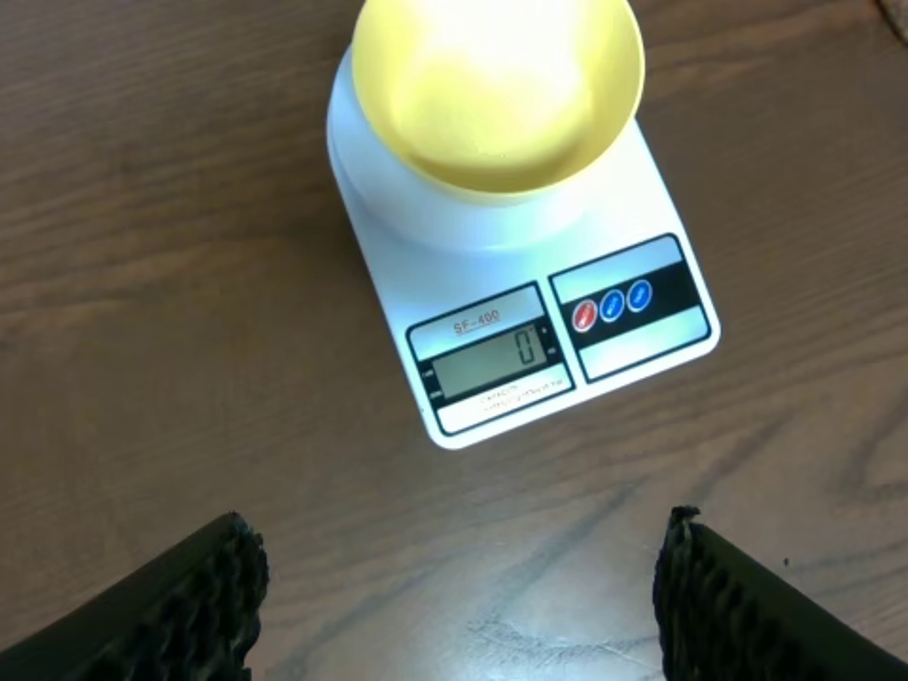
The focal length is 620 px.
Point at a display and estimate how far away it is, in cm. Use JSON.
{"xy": [509, 352], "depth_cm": 29.3}
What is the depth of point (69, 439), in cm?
30.1
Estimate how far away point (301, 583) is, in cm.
29.1
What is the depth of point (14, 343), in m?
0.308
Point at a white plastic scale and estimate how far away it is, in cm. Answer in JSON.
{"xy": [543, 294], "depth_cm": 29.6}
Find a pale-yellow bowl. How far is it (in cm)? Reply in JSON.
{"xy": [496, 82], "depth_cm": 28.6}
